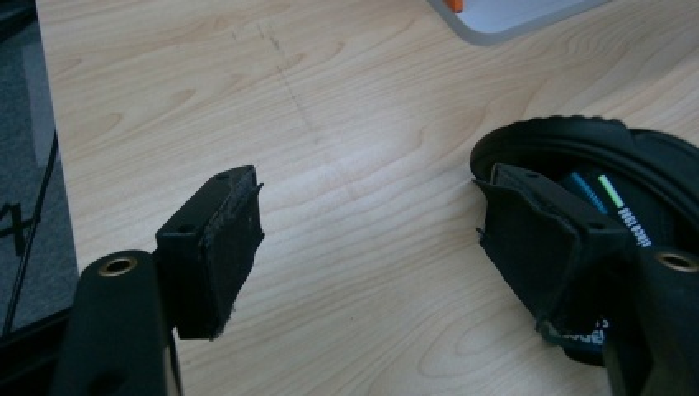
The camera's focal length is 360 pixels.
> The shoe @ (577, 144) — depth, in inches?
It's 5.9 inches away.
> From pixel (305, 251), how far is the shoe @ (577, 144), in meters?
My estimate is 0.143 meters.
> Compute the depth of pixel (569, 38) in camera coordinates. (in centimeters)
Around 27.6 centimeters.
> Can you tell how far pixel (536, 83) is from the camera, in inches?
I'd say 10.1 inches.
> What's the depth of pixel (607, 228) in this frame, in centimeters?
I'd estimate 7.3 centimeters.
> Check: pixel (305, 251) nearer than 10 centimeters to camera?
Nope.
